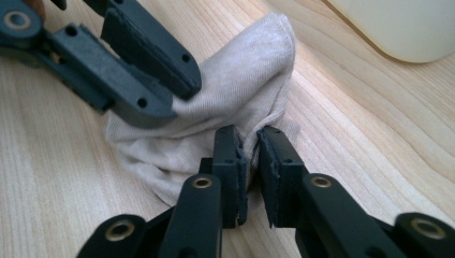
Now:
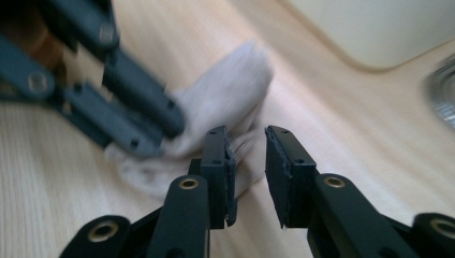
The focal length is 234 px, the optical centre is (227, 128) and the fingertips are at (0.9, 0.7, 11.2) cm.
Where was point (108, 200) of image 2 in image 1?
[104, 190]
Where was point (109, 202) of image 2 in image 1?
[105, 193]
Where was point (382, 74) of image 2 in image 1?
[417, 68]
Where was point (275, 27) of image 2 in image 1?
[298, 10]
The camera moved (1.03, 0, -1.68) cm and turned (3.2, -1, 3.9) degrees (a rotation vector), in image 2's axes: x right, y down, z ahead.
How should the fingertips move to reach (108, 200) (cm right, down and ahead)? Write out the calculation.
Same point in image 1: (104, 190)
Lens distortion: small
Without the rotation = (104, 190) rotated by (-3.2, 1, -3.9) degrees = (112, 212)
Disparity in y = 212 - 200 = 12 px
Pixels from centre = 212 - 128 = 84 px
Depth = (focal length * move down - pixels from centre * move ahead) / disparity = (234 * 0 - 84 * (-1.68)) / 12 = (0 - (-141.12)) / 12 = 141.12 / 12 = 11.8 cm
Right of the camera = (x - centre x) * depth / focal length = (108 - 227) * 11.8 / 234 = -6.0 cm
Down from the camera = (y - centre y) * depth / focal length = (200 - 128) * 11.8 / 234 = 3.6 cm
From the fingertips = (right, down, depth) - fingertips = (-6.0, 3.6, 11.8) - (0.9, 0.7, 11.2) = (-6.9, 2.9, 0.6) cm
Between the fingers? no
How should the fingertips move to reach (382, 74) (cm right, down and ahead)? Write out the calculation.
Same point in image 1: (417, 68)
Lens distortion: small
Without the rotation = (417, 68) rotated by (-3.2, 1, -3.9) degrees = (417, 68)
Disparity in x = 417 - 382 = 35 px
Pixels from centre = 417 - 227 = 190 px
Depth = (focal length * move right - pixels from centre * move ahead) / disparity = (234 * 1.03 - 190 * (-1.68)) / 35 = (241.02 - (-319.2)) / 35 = 560.22 / 35 = 16.0 cm
Right of the camera = (x - centre x) * depth / focal length = (382 - 227) * 16.0 / 234 = 10.6 cm
Down from the camera = (y - centre y) * depth / focal length = (74 - 128) * 16.0 / 234 = -3.7 cm
From the fingertips = (right, down, depth) - fingertips = (10.6, -3.7, 16.0) - (0.9, 0.7, 11.2) = (9.7, -4.4, 4.8) cm
Between the fingers? no
